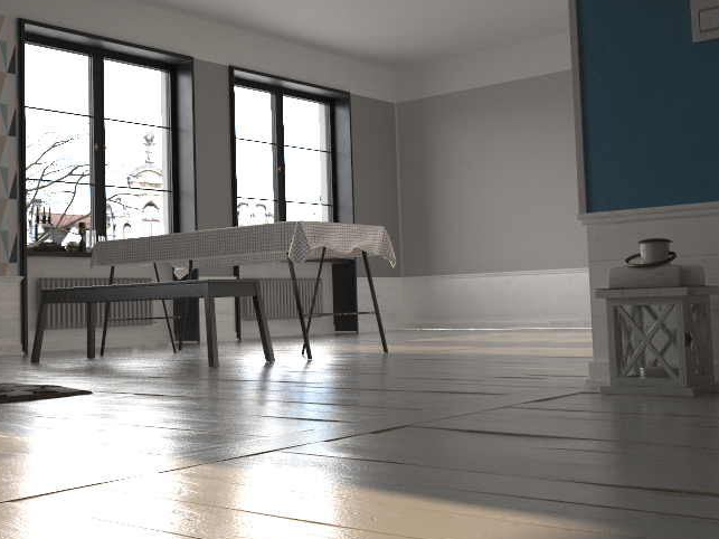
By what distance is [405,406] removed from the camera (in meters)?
2.91

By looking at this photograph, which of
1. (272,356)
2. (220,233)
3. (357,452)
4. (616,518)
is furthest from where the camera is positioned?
(220,233)

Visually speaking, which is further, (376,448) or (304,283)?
(304,283)

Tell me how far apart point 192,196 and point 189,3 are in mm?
1711

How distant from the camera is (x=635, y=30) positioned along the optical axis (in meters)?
3.43

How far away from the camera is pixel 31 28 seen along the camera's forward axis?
25.4 ft

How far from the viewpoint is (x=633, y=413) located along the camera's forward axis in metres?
2.59

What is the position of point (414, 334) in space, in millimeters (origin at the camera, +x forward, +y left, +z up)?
(9380, -511, -613)

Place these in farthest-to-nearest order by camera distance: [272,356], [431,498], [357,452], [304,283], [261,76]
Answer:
[304,283], [261,76], [272,356], [357,452], [431,498]

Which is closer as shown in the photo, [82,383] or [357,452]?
[357,452]

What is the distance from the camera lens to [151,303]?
8745 mm

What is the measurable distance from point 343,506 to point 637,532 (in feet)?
1.41

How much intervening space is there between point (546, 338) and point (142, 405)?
4993 millimetres

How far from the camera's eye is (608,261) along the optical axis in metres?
3.49

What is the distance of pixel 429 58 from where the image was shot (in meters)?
11.0

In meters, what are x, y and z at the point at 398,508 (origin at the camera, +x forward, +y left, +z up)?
(1.47, -0.06, -0.35)

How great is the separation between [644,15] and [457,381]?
1.47m

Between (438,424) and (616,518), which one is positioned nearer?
(616,518)

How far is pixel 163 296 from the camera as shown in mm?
5392

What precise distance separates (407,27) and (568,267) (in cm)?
291

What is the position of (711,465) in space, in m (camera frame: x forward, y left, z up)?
(1.78, -0.62, -0.34)

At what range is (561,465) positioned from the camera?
1806 millimetres

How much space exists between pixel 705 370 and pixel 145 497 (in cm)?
208
